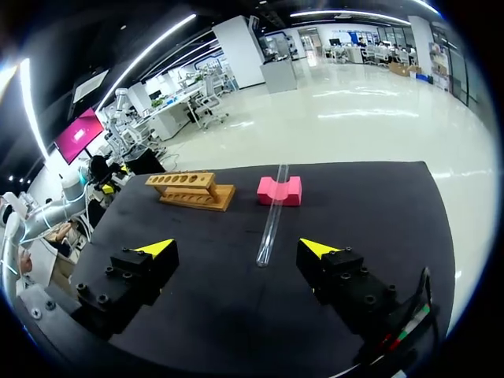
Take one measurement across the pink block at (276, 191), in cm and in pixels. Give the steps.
True span ≈ 8.1 cm
Opposite edges: (257, 191), (301, 191)
Apparent span = 301 - 257 = 44 px
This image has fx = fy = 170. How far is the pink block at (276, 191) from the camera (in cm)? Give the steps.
Depth = focal length · true span / apparent span = 170 · 8.1 / 44 = 31.3 cm
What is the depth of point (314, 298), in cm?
17.7
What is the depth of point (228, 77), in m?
4.614
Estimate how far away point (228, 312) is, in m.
0.201
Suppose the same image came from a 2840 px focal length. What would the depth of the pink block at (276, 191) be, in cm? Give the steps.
Depth = focal length · true span / apparent span = 2840 · 8.1 / 44 = 522.8 cm
